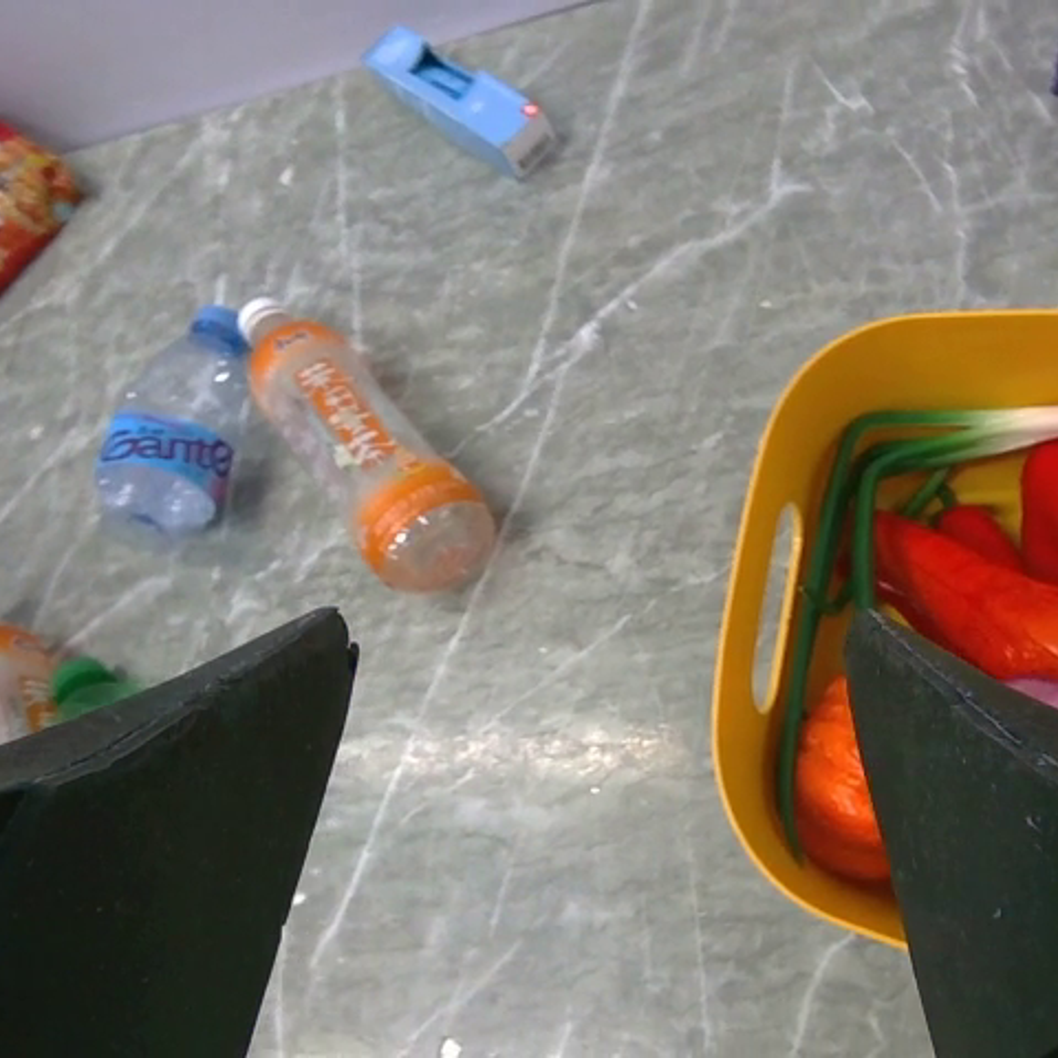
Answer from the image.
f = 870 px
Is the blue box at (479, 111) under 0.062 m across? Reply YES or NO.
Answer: YES
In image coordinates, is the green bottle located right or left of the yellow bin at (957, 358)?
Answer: left
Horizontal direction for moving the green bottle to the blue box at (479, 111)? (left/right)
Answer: right
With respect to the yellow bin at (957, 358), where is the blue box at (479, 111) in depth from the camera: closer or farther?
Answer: farther
